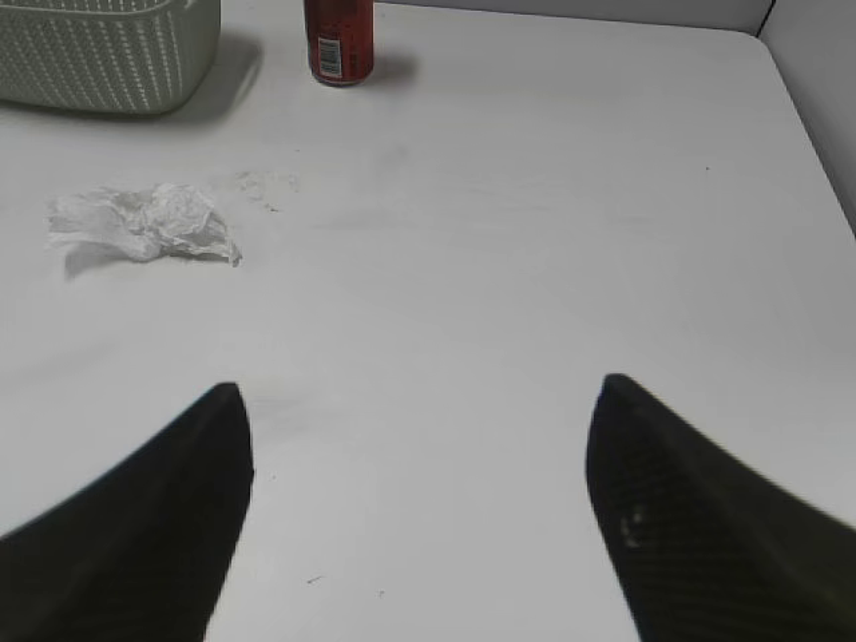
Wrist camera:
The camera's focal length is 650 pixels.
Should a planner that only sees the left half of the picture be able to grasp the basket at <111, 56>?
yes
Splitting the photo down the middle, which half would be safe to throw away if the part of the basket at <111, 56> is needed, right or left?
right
